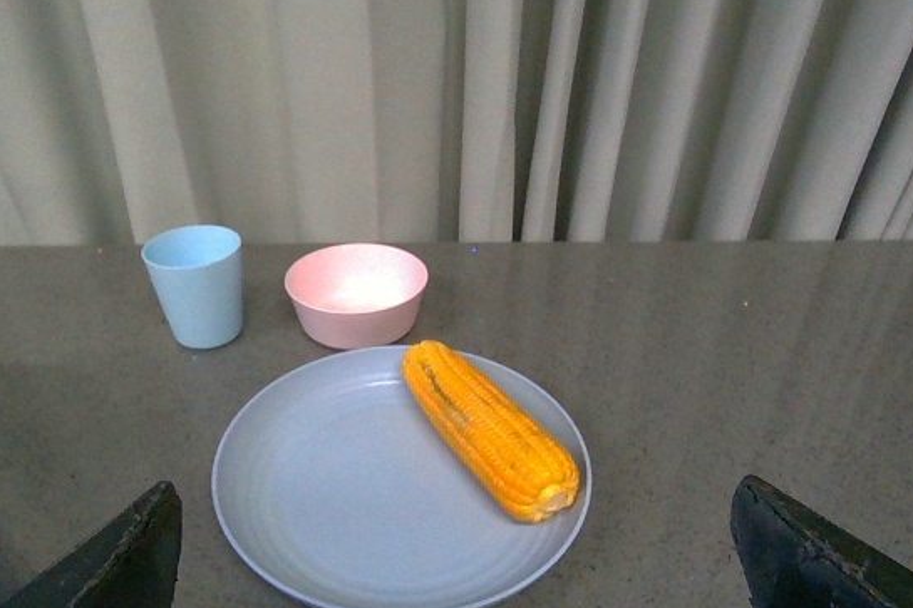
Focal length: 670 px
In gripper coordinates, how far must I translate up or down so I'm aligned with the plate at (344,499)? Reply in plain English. Move 214 millimetres down.
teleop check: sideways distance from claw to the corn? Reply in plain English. Around 63 millimetres right.
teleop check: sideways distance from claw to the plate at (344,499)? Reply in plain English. Around 42 millimetres left.
